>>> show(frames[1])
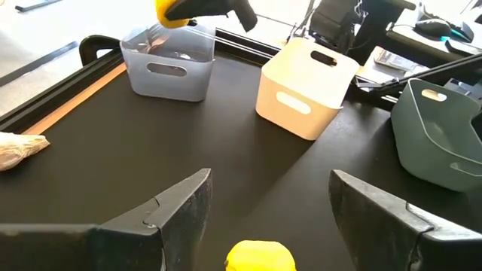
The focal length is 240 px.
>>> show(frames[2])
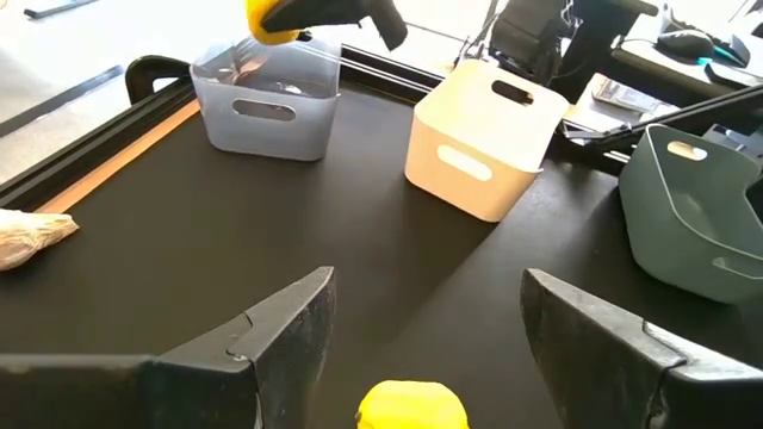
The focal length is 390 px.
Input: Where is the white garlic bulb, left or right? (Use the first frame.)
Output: left
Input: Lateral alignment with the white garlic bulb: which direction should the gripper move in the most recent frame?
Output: left
